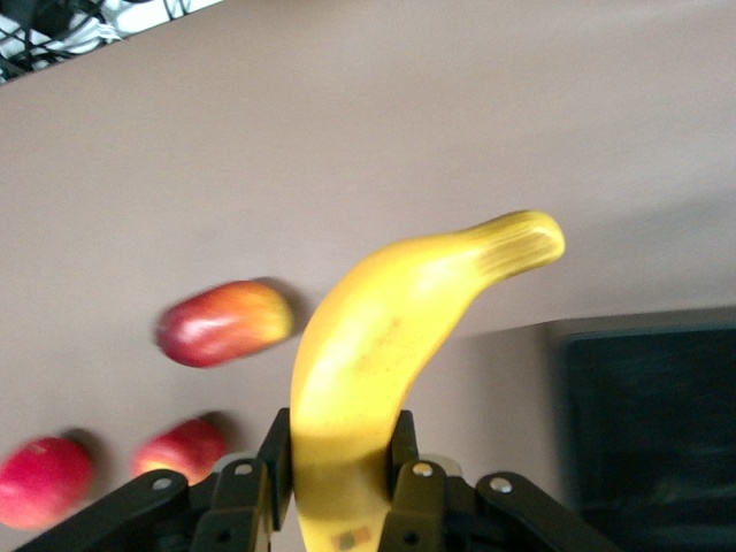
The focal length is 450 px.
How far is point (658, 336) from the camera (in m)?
0.338
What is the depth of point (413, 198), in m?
0.369
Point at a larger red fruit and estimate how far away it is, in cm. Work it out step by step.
Pixel: (223, 324)
Edges: (159, 345), (286, 302)
Apparent span = sqrt((286 - 159)^2 + (345 - 302)^2) = 134 px
Actual span ≈ 11.5 cm
Depth = focal length * actual span / apparent span = 450 * 11.5 / 134 = 38.6 cm
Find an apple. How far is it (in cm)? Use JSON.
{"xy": [190, 449], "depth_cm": 37.1}
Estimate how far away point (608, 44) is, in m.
0.331
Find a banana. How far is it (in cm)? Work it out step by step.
Pixel: (380, 327)
Edges: (296, 508), (474, 227)
Apparent span = sqrt((474 - 296)^2 + (508 - 227)^2) = 333 px
Actual span ≈ 10.6 cm
Depth = focal length * actual span / apparent span = 450 * 10.6 / 333 = 14.3 cm
